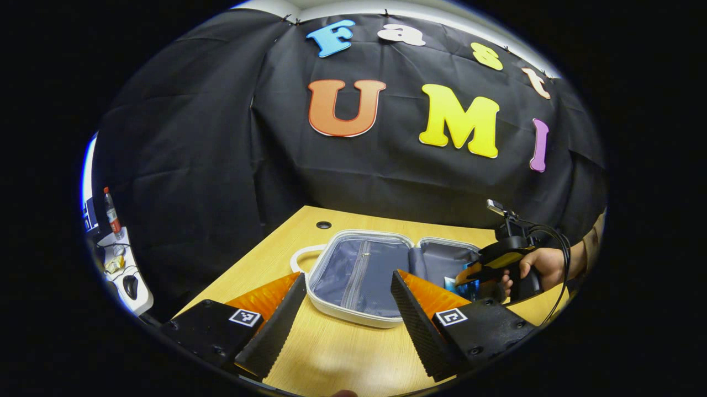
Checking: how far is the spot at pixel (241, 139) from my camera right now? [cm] 58.3 cm
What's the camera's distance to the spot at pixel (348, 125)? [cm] 62.8 cm
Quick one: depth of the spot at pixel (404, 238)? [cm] 45.5 cm
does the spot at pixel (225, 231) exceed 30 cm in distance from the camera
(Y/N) Y
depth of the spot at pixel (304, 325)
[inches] 9.0 in
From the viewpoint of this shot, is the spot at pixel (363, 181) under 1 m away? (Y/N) Y
